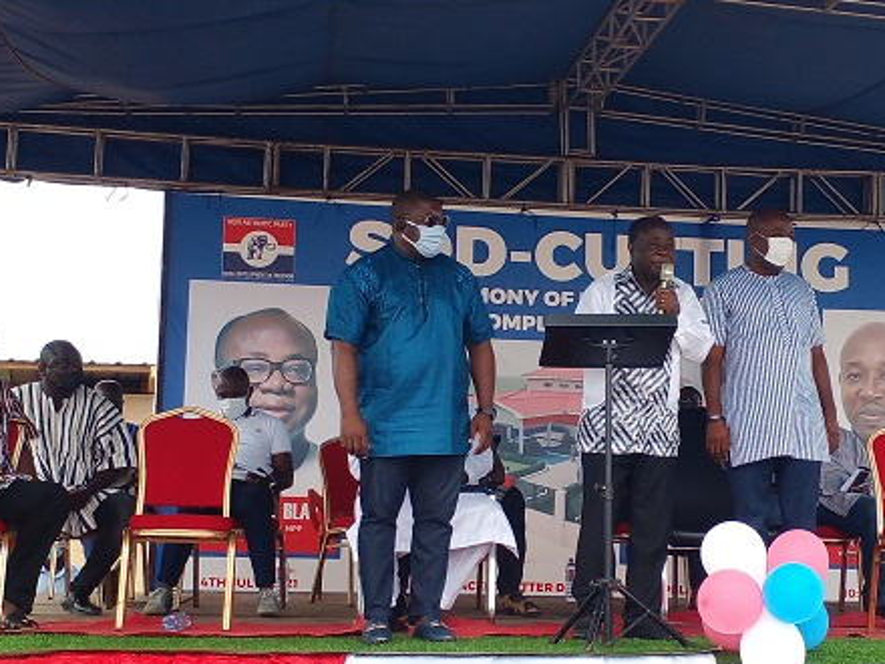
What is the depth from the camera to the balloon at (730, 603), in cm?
444.5
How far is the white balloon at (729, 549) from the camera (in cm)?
462.1
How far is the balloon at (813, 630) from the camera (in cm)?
462.5
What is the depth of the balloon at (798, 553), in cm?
468.4
